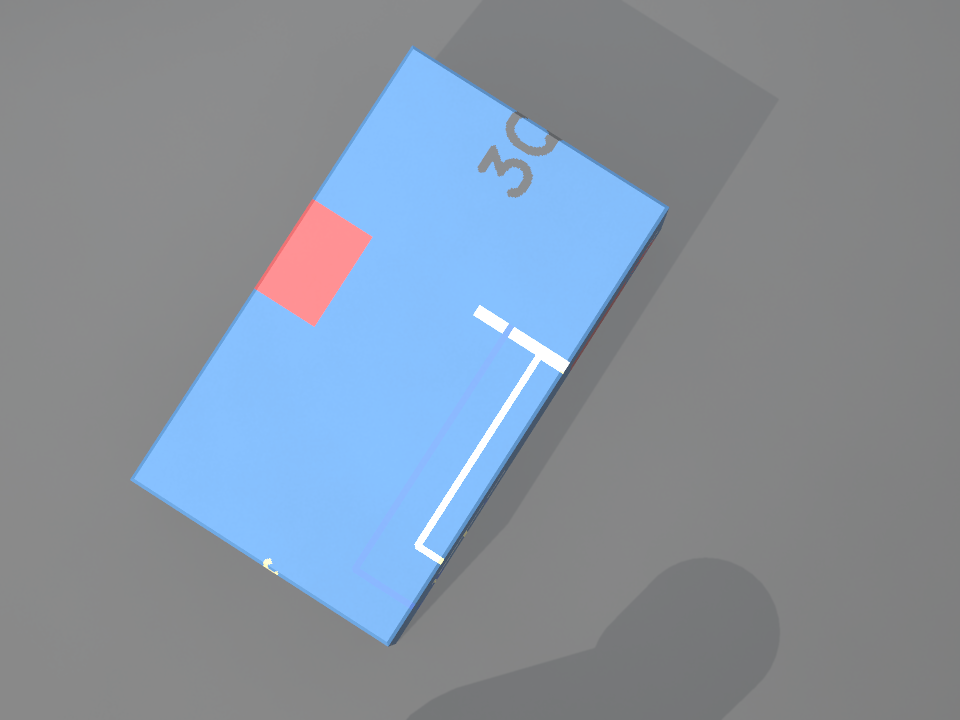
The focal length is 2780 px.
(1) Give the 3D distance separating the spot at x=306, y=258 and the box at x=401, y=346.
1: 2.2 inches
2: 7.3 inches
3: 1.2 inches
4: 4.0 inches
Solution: 3: 1.2 inches
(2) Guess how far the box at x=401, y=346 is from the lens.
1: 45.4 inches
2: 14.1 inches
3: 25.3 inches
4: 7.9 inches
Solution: 3: 25.3 inches
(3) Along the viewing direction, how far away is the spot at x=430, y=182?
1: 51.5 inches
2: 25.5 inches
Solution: 2: 25.5 inches
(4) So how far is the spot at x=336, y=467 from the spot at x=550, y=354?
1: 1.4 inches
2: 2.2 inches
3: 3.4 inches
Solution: 2: 2.2 inches
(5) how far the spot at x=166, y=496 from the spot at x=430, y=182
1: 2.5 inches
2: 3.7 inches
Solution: 2: 3.7 inches
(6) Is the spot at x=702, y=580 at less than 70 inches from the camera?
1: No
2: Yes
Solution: 2: Yes
